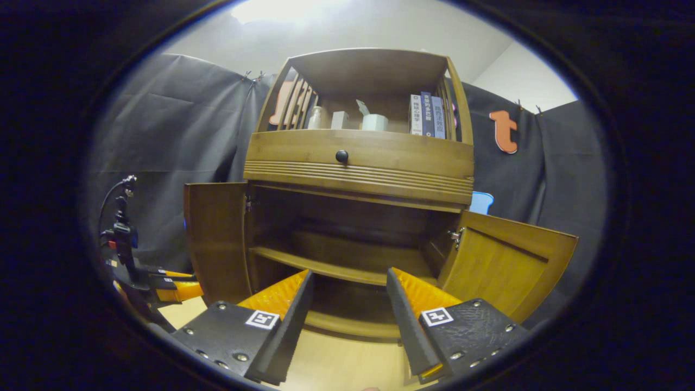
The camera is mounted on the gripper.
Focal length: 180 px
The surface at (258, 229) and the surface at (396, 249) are 0.508 m apart.
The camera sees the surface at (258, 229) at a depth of 0.495 m.
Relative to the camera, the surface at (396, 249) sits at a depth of 0.632 m.
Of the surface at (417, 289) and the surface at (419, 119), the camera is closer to the surface at (417, 289).
